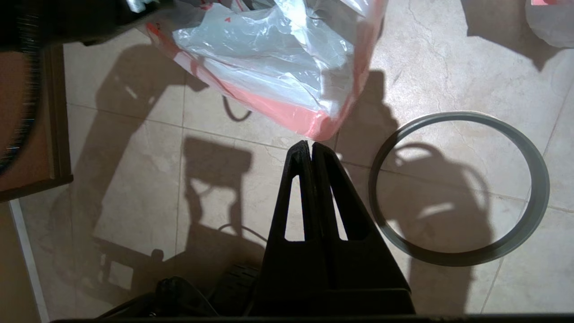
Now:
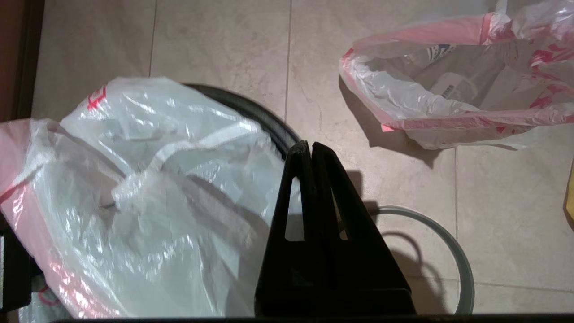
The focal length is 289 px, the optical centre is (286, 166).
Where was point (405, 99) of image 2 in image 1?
out of view
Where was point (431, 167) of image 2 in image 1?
[540, 70]
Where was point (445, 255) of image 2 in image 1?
[521, 173]
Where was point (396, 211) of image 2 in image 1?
[479, 118]
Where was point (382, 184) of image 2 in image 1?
[470, 85]
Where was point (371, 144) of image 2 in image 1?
[470, 33]
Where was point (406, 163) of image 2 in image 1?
[510, 63]
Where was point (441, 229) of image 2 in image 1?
[530, 147]
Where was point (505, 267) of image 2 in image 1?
out of view
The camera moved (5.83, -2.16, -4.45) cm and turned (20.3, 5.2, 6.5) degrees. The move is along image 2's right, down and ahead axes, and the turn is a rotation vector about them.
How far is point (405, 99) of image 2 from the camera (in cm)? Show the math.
Same point in image 1: out of view, so can't triangulate
Estimated depth ≈ 40.1 cm
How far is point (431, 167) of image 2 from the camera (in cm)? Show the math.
Same point in image 1: (540, 70)
Lens distortion: too large to triangulate
Estimated depth ≈ 49.9 cm
